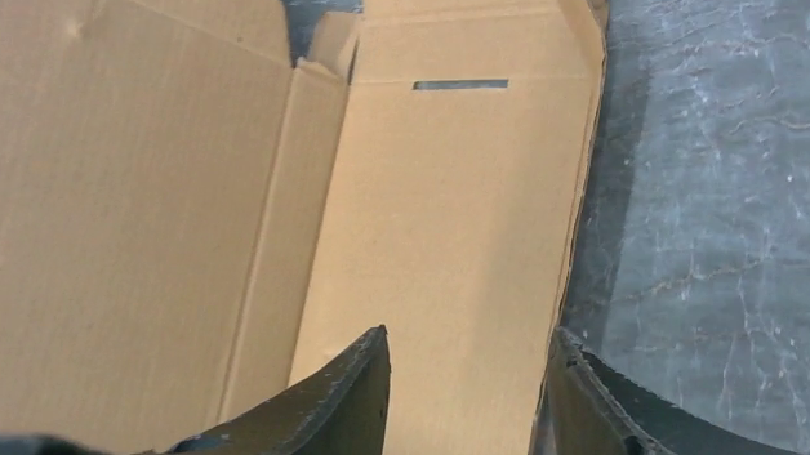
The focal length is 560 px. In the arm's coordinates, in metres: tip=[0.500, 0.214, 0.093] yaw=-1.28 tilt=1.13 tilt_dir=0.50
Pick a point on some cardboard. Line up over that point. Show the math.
Cardboard: pixel (208, 206)
Spot straight below the gripper: (550, 355)
Gap right in the image ≈ -0.129 m
Gap up in the image ≈ 0.061 m
Image right, in the arm's axes = (cos(yaw), sin(yaw)) = (cos(-1.28), sin(-1.28)) = (0.287, -0.958)
Image up, in the arm's axes = (-sin(yaw), cos(yaw)) = (0.958, 0.287)
Move = gap right * image right + gap up * image up = -0.129 * (0.287, -0.958) + 0.061 * (0.958, 0.287) = (0.021, 0.141) m
Goal = tip + move = (0.500, 0.214) + (0.021, 0.141) = (0.521, 0.355) m
Length of the move = sqrt(0.021^2 + 0.141^2) = 0.143 m
Lined up before the move (within 0.02 m)? 0.143 >= 0.02, so no
